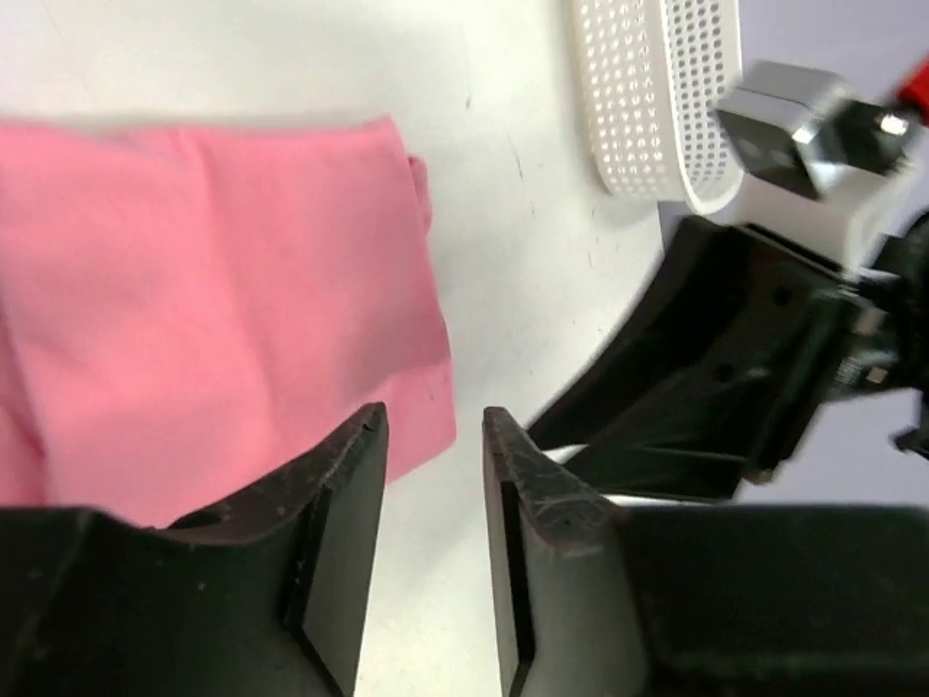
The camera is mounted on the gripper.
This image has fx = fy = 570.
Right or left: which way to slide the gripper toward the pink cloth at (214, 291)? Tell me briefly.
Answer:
Horizontally, the pink cloth at (214, 291) is offset from the gripper to the left.
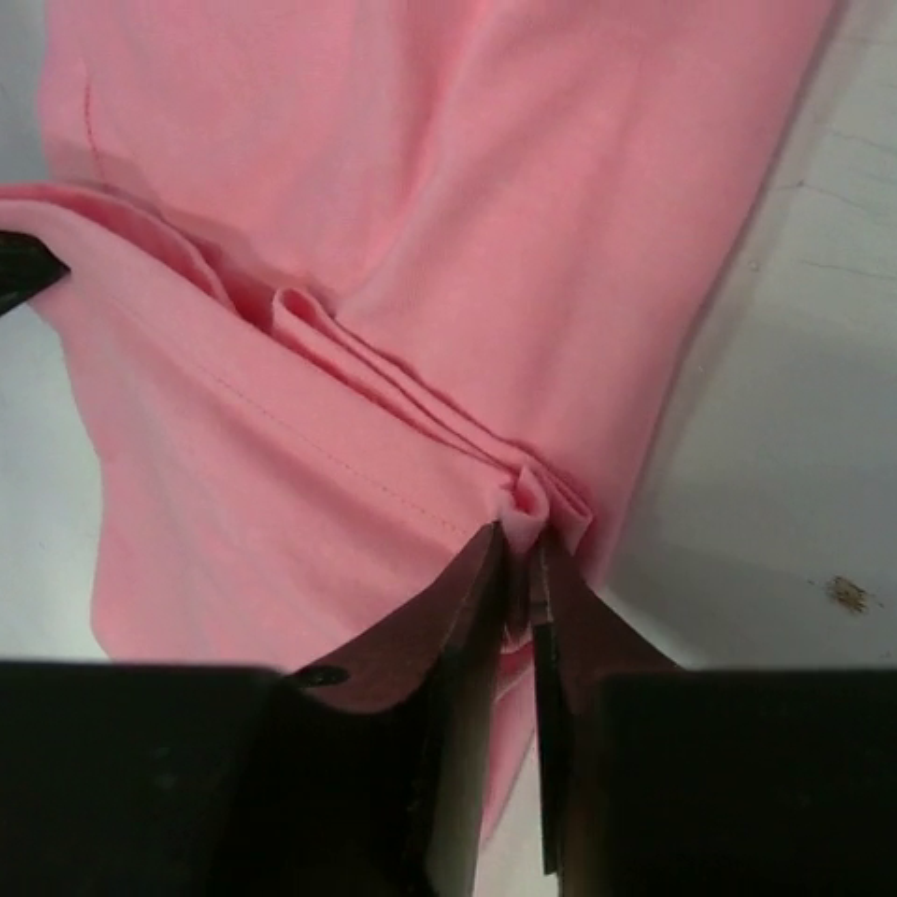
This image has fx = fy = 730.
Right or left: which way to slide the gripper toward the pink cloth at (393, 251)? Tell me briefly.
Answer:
Horizontally, the pink cloth at (393, 251) is offset from the gripper to the left.
